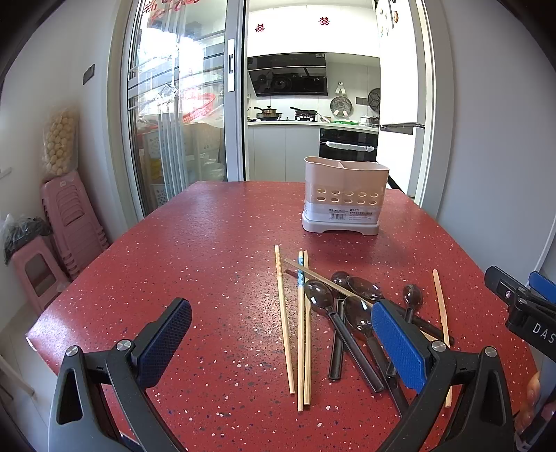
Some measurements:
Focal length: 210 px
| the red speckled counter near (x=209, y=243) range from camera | 14.5 inches |
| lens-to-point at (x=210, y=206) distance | 20.8 inches |
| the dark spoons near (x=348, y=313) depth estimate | 8.8 inches |
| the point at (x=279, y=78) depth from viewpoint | 80.6 inches |
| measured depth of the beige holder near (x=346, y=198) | 14.3 inches |
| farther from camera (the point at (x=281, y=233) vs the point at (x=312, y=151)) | the point at (x=312, y=151) |
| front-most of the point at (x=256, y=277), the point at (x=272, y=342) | the point at (x=272, y=342) |
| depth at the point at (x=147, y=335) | 2.7 inches |
